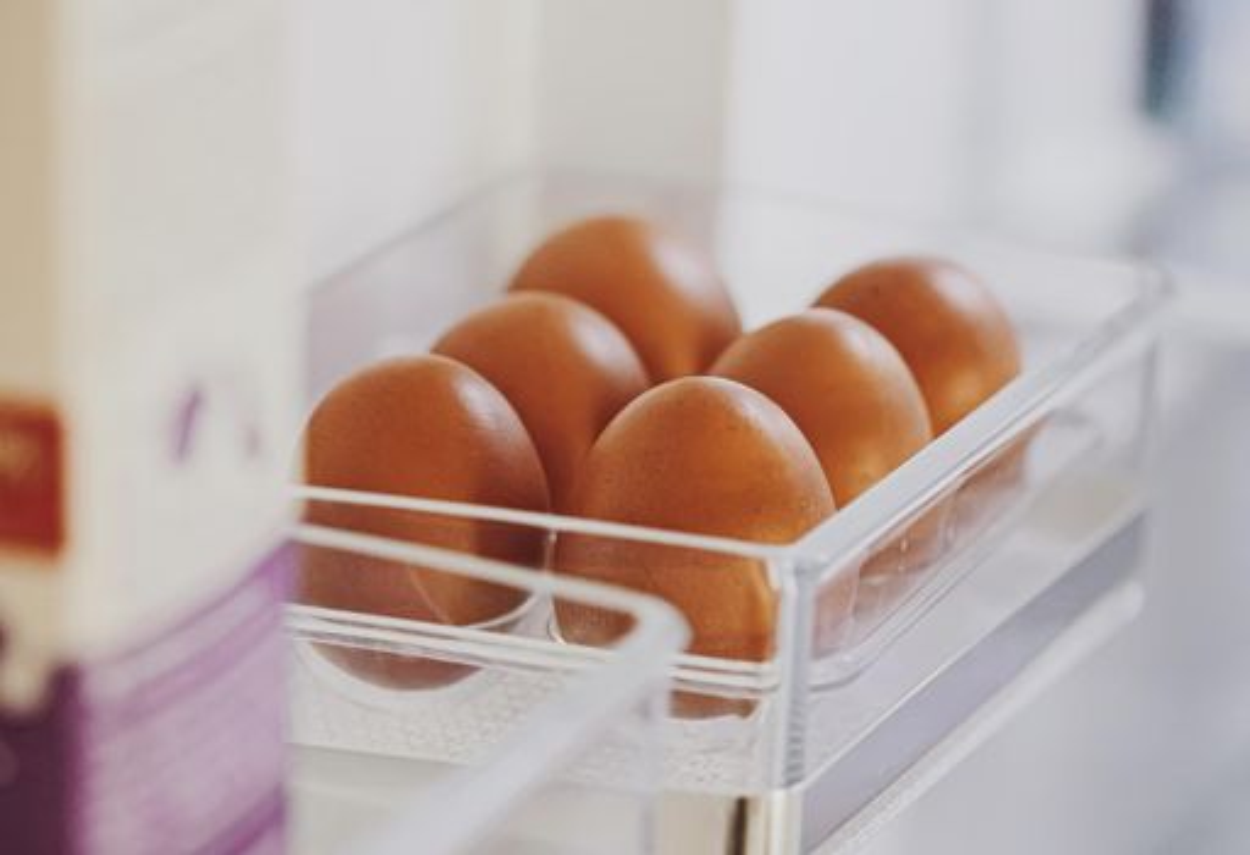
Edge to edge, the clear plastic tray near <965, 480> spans 11.4 centimeters.
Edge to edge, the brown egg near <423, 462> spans 4.1 centimeters.
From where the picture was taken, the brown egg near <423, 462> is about 75.3 centimeters away.
